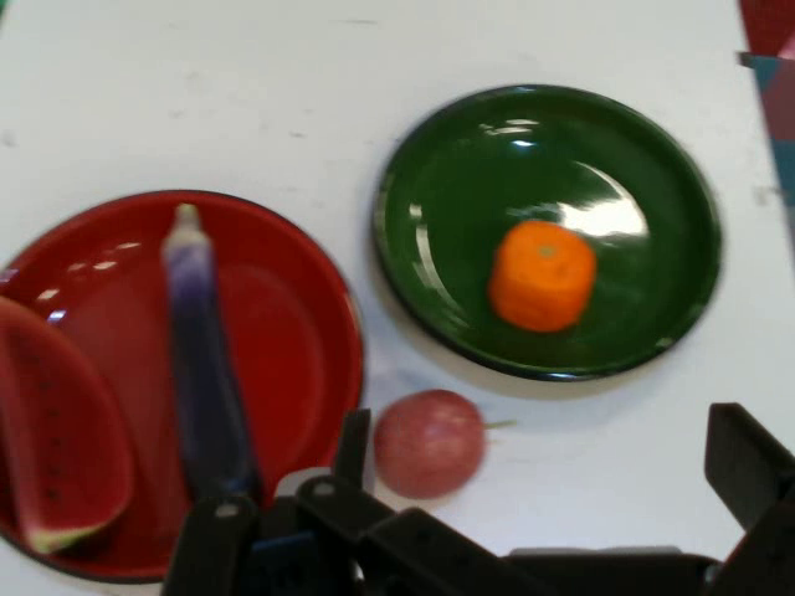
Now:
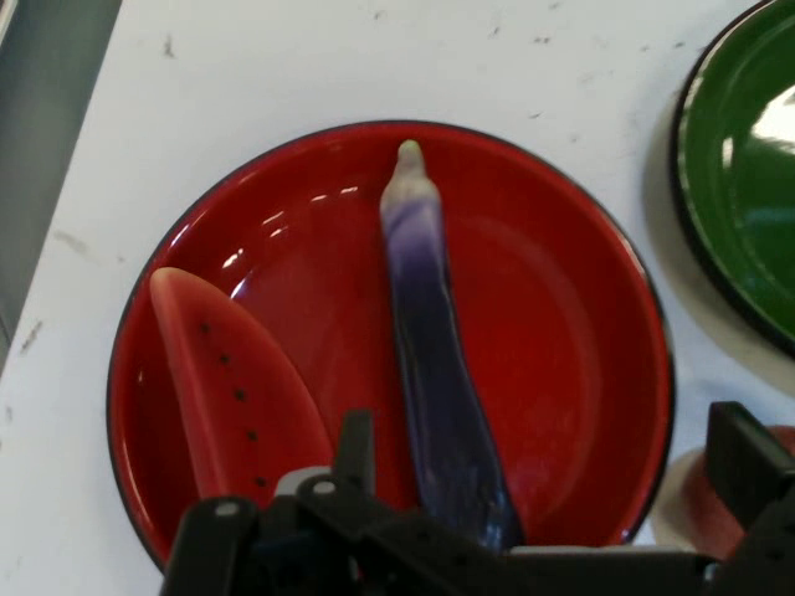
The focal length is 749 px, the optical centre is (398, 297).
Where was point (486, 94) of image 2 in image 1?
[257, 173]
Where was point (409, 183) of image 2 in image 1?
[185, 234]
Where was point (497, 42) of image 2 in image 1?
[267, 136]
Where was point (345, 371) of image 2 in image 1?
[138, 376]
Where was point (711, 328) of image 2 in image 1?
[404, 333]
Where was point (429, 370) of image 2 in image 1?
[194, 366]
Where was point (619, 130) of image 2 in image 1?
[350, 199]
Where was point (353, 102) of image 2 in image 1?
[155, 178]
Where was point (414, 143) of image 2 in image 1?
[191, 206]
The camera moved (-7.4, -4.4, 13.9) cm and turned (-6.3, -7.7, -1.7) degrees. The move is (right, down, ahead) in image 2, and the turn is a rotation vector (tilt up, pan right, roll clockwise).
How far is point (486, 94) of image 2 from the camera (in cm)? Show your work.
Match in image 1: (257, 173)
Lens distortion: small
Without the rotation = (257, 173) rotated by (6.3, 7.7, 1.7) degrees = (362, 86)
Shift in x = 362 - 486 = -124 px
Pixels from centre = 362 - 398 = -36 px
Depth = (focal length * move right - pixels from centre * move ahead) / shift = (749 * (-7.4) - (-36) * 13.9) / (-124) = (-5542.6 - (-500.4)) / (-124) = -5042.2 / (-124) = 40.7 cm
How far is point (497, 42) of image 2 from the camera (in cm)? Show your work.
Match in image 1: (267, 136)
Lens distortion: small
Without the rotation = (267, 136) rotated by (6.3, 7.7, 1.7) degrees = (373, 48)
Shift in x = 373 - 497 = -124 px
Pixels from centre = 373 - 398 = -25 px
Depth = (focal length * move right - pixels from centre * move ahead) / shift = (749 * (-7.4) - (-25) * 13.9) / (-124) = (-5542.6 - (-347.5)) / (-124) = -5195.1 / (-124) = 41.9 cm
